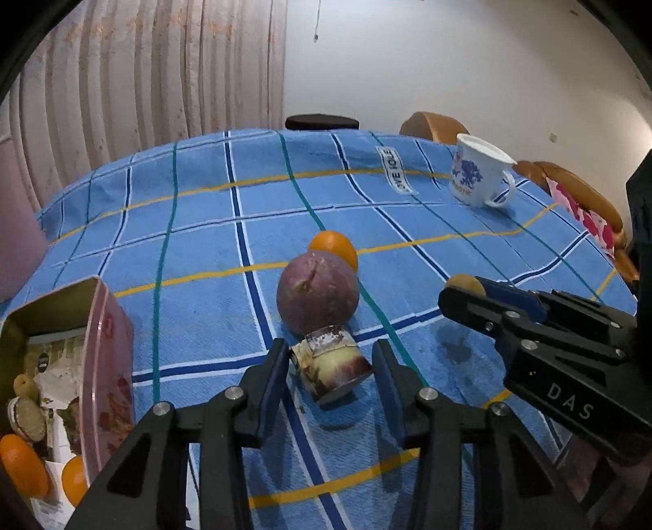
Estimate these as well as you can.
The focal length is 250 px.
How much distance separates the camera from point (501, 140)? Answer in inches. roughly 71.8in
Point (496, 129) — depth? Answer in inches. roughly 69.6in
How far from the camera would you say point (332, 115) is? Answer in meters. roughly 1.947m
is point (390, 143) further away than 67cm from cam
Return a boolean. false
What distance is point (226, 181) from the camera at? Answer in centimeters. roughly 28.7cm
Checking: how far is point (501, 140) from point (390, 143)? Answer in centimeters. roughly 256.3cm
